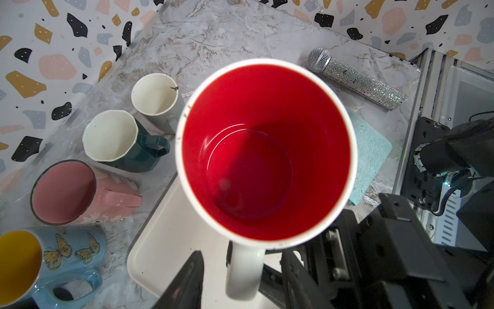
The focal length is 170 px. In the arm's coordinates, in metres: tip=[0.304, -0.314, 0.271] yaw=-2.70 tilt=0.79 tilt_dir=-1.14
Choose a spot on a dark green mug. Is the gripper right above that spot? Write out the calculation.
Dark green mug: at (119, 143)
Where the gripper would land: (242, 262)
Offset right in the picture ≈ -0.223 m
Offset up in the picture ≈ 0.154 m
Picture right, in the arm's axes = (cos(yaw), sin(yaw)) = (cos(-2.70), sin(-2.70)) = (-0.904, -0.427)
Picture up, in the arm's axes = (-sin(yaw), cos(yaw)) = (0.427, -0.904)
Move = offset right · picture right + offset up · picture up = -0.223 · (-0.904, -0.427) + 0.154 · (0.427, -0.904) = (0.267, -0.044) m
New position = tip + move = (0.304, -0.314) + (0.267, -0.044) = (0.571, -0.358) m
Distance to move = √(0.267² + (-0.044)²) = 0.271 m
Lined up (within 0.02 m)? 0.271 ≥ 0.02, so no
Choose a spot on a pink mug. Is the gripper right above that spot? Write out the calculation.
Pink mug: at (79, 193)
Where the gripper would land: (242, 262)
Offset right in the picture ≈ -0.278 m
Offset up in the picture ≈ 0.070 m
Picture right, in the arm's axes = (cos(yaw), sin(yaw)) = (cos(-2.70), sin(-2.70)) = (-0.904, -0.427)
Picture up, in the arm's axes = (-sin(yaw), cos(yaw)) = (0.427, -0.904)
Move = offset right · picture right + offset up · picture up = -0.278 · (-0.904, -0.427) + 0.070 · (0.427, -0.904) = (0.281, 0.055) m
New position = tip + move = (0.304, -0.314) + (0.281, 0.055) = (0.585, -0.259) m
Distance to move = √(0.281² + 0.055²) = 0.286 m
Lined up (within 0.02 m)? 0.286 ≥ 0.02, so no
